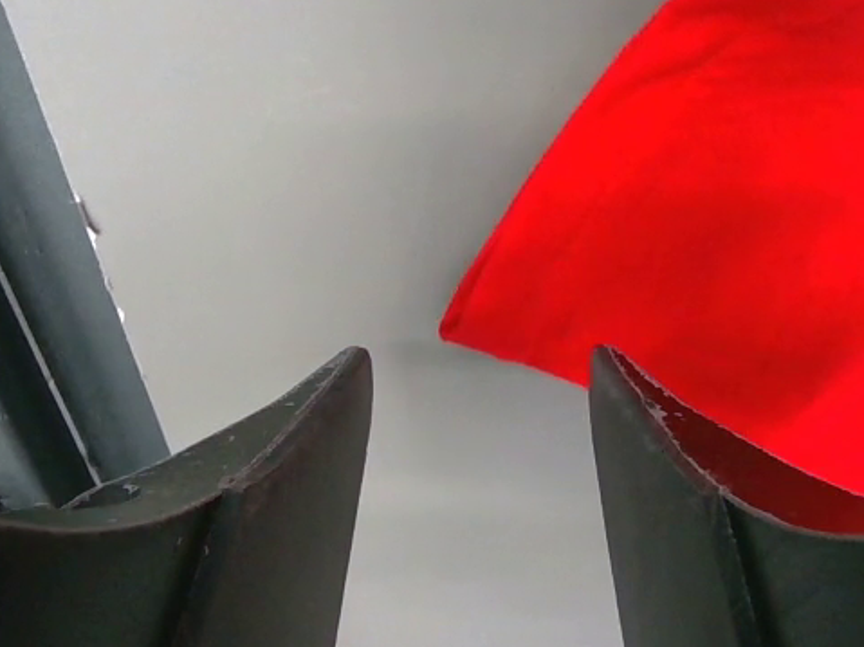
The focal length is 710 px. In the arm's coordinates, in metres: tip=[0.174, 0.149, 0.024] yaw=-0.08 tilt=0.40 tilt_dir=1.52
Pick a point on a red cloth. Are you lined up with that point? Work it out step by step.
Red cloth: at (803, 202)
Spot straight below the gripper: (479, 335)
Error right in the picture ≈ 0.067 m
Error up in the picture ≈ 0.033 m
Picture right, in the arm's axes = (cos(yaw), sin(yaw)) = (cos(-0.08), sin(-0.08)) = (0.997, -0.080)
Picture up, in the arm's axes = (-sin(yaw), cos(yaw)) = (0.080, 0.997)
Move = error right × picture right + error up × picture up = 0.067 × (0.997, -0.080) + 0.033 × (0.080, 0.997) = (0.069, 0.028) m
Target = tip + move = (0.174, 0.149) + (0.069, 0.028) = (0.243, 0.177) m
Length of the move = √(0.069² + 0.028²) = 0.074 m
Lined up (within 0.02 m)? 0.074 ≥ 0.02, so no
